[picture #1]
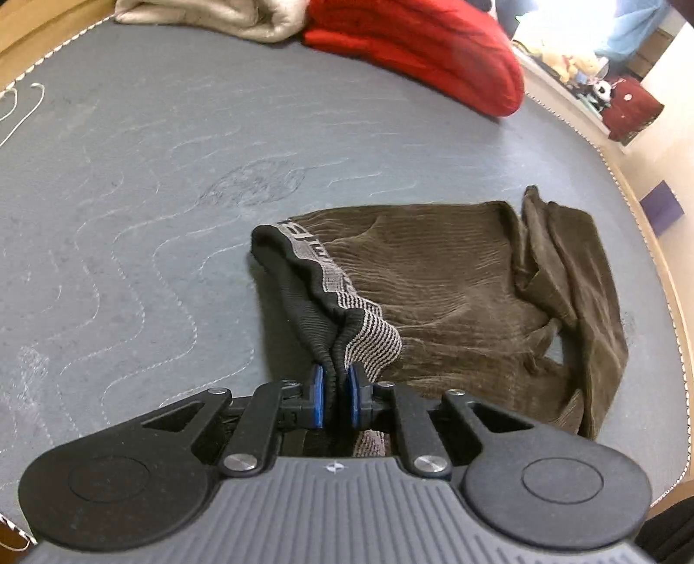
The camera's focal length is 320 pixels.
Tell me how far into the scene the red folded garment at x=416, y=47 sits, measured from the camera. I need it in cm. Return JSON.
{"result_cm": 58.0}
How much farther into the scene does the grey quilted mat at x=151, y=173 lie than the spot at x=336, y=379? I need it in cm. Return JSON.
{"result_cm": 18.7}
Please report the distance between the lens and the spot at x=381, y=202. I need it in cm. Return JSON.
{"result_cm": 41.9}
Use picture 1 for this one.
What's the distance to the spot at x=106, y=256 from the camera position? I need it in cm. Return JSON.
{"result_cm": 26.2}
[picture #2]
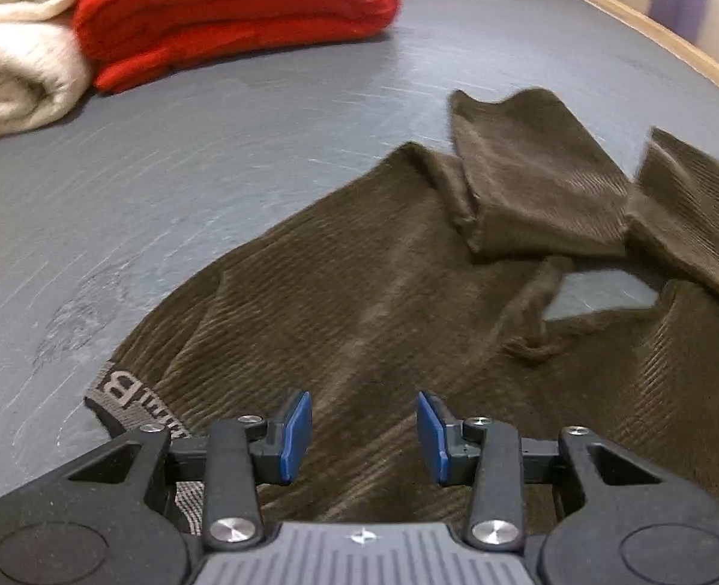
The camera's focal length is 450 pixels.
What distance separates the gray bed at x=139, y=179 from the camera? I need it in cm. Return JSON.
{"result_cm": 47.8}
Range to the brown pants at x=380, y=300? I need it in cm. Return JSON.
{"result_cm": 35.8}
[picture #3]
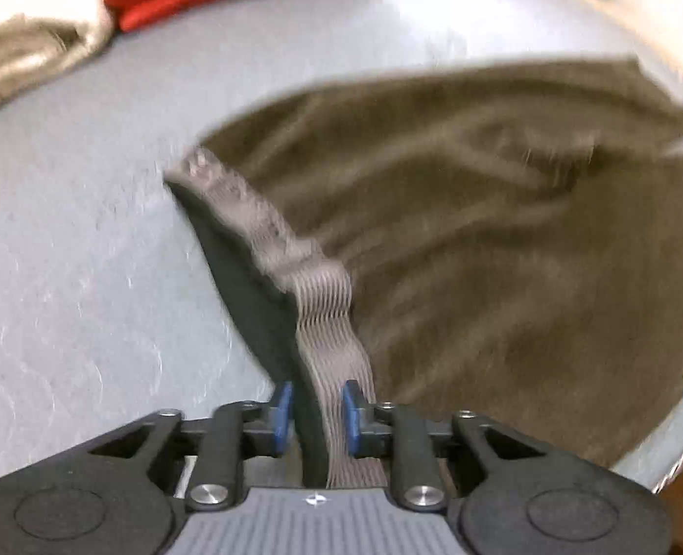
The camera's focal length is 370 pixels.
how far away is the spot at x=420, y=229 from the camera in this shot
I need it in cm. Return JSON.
{"result_cm": 24.8}
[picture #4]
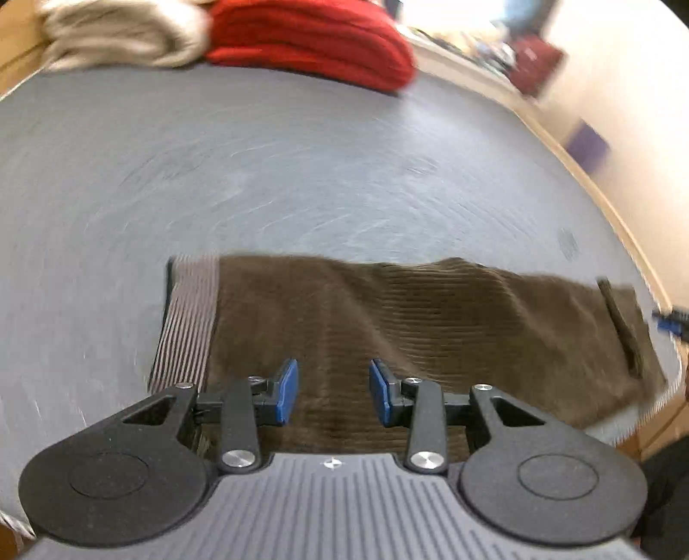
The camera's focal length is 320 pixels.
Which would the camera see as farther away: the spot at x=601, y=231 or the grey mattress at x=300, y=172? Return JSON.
{"result": "spot at x=601, y=231"}
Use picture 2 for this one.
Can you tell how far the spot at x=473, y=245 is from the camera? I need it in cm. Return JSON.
{"result_cm": 38.9}
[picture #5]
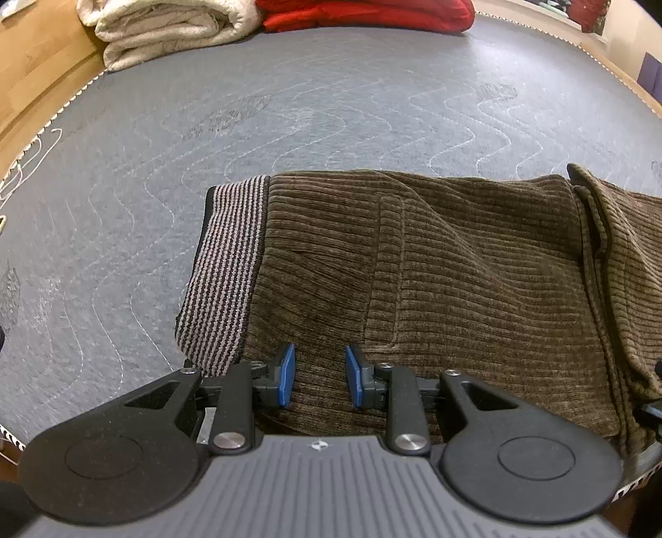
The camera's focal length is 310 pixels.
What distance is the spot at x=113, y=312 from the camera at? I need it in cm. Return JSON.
{"result_cm": 20.4}
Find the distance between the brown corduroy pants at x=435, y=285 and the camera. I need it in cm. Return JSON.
{"result_cm": 15.1}
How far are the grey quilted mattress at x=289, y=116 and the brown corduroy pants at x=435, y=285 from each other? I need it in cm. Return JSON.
{"result_cm": 28.2}
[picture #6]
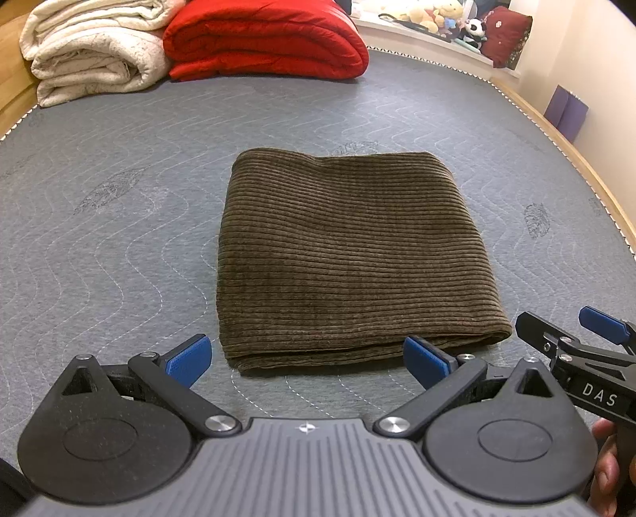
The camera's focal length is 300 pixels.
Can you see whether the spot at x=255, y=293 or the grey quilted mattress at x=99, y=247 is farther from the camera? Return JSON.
{"result": "grey quilted mattress at x=99, y=247"}
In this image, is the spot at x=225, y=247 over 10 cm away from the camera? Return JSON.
{"result": true}
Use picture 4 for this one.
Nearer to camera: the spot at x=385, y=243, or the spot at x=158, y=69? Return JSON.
{"result": "spot at x=385, y=243"}
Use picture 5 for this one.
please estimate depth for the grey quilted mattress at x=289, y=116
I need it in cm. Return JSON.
{"result_cm": 33.0}
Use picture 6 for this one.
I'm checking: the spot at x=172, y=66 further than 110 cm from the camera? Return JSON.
{"result": false}
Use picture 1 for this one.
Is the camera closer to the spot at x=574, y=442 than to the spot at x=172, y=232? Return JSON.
{"result": true}
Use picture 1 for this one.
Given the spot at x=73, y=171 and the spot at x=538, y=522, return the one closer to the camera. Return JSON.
{"result": "spot at x=538, y=522"}
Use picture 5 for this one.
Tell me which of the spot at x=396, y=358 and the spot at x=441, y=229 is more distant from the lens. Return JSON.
{"result": "spot at x=441, y=229"}
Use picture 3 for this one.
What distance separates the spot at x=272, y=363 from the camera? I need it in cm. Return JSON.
{"result_cm": 20.5}
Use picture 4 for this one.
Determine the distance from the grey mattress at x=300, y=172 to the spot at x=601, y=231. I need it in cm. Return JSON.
{"result_cm": 86.5}
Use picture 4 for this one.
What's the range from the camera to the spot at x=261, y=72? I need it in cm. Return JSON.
{"result_cm": 61.4}
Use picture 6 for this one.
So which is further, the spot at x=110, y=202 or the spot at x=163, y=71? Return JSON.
{"result": "spot at x=163, y=71"}
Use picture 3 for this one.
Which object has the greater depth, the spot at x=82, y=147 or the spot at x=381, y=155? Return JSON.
{"result": "spot at x=82, y=147"}
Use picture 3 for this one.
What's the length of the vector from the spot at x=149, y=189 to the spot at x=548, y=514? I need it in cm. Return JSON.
{"result_cm": 33.6}
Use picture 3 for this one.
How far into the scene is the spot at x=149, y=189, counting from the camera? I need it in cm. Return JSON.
{"result_cm": 28.4}
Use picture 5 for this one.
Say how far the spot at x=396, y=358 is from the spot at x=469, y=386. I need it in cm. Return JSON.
{"result_cm": 5.7}
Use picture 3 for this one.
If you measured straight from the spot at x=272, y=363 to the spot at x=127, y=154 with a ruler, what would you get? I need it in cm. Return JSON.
{"result_cm": 27.3}
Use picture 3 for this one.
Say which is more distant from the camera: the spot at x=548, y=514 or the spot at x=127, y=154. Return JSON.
{"result": "spot at x=127, y=154"}
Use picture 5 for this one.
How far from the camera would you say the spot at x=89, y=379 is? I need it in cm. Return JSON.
{"result_cm": 17.4}
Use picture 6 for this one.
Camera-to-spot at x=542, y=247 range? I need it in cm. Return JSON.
{"result_cm": 38.3}
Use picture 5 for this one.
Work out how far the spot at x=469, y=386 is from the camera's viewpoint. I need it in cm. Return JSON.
{"result_cm": 8.3}
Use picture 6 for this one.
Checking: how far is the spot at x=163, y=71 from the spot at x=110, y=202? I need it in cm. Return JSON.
{"result_cm": 50.2}
